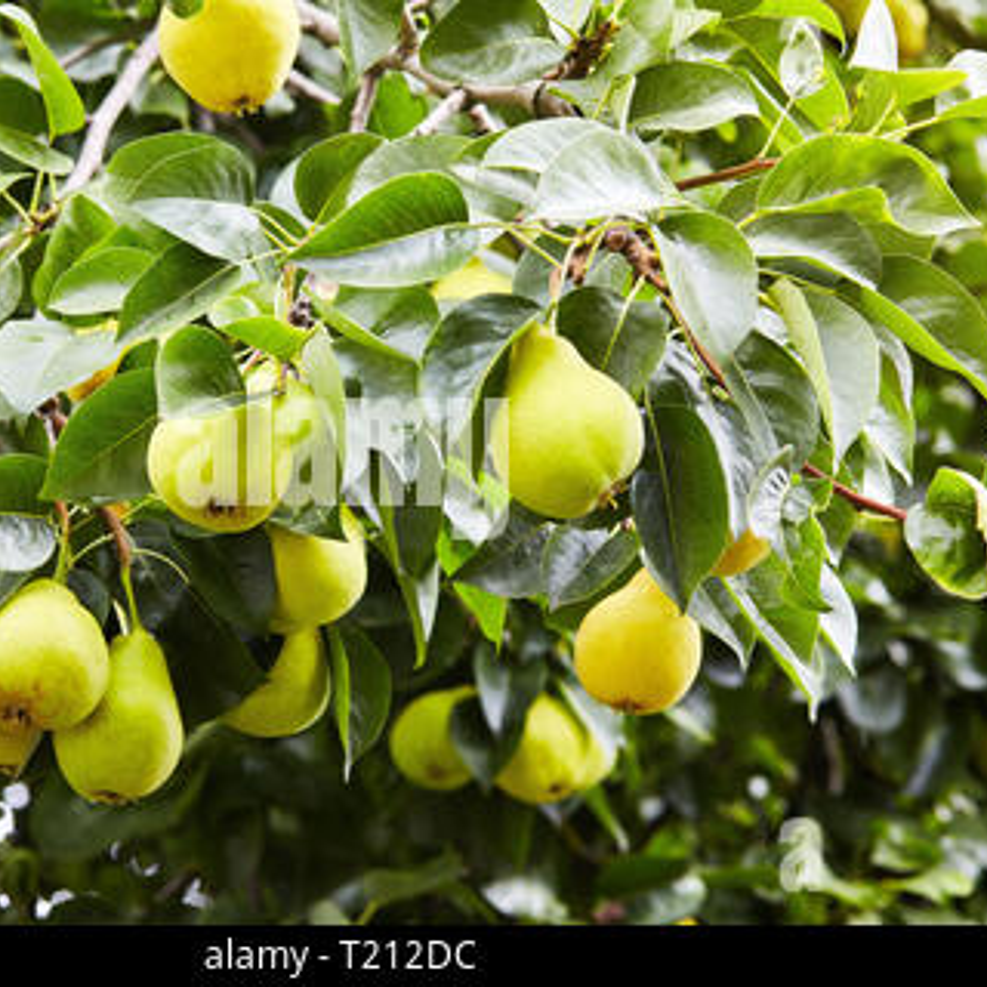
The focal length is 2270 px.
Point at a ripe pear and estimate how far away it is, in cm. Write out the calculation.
Pixel: (562, 430)
Opposite edges: (541, 328), (581, 516)
Size in pixels = sqrt((581 - 541)^2 + (516 - 328)^2) = 192 px
True size: about 8.4 cm
Distance = focal length * true size / size in pixels = 2270 * 8.4 / 192 = 99.3 cm
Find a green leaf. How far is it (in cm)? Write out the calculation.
Pixel: (680, 501)
Opposite edges: (670, 399), (683, 609)
Size in pixels = sqrt((683 - 670)^2 + (609 - 399)^2) = 210 px
True size: about 9.6 cm
Distance = focal length * true size / size in pixels = 2270 * 9.6 / 210 = 103.8 cm
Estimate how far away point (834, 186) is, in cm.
103.1
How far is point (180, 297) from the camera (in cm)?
105.7
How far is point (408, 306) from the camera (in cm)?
106.6
